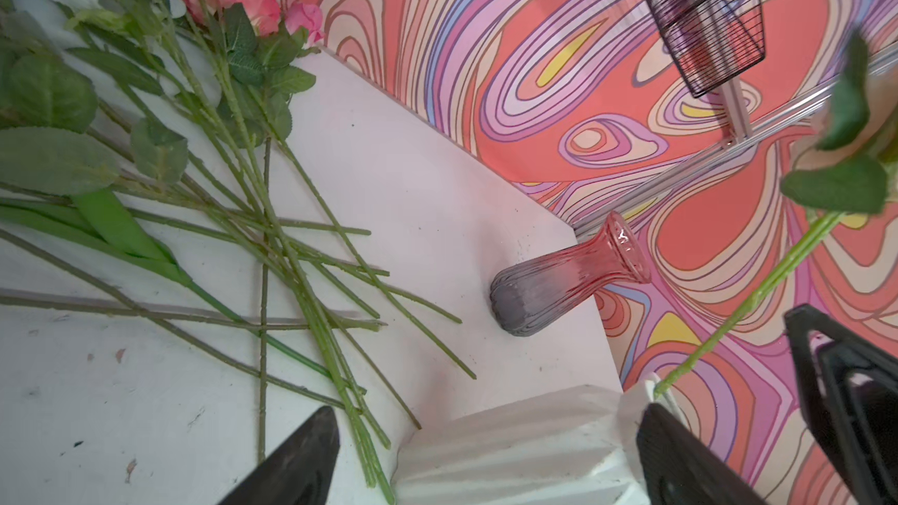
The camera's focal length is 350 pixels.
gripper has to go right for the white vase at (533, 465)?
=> yes
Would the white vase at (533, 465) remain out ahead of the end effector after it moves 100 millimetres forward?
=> no
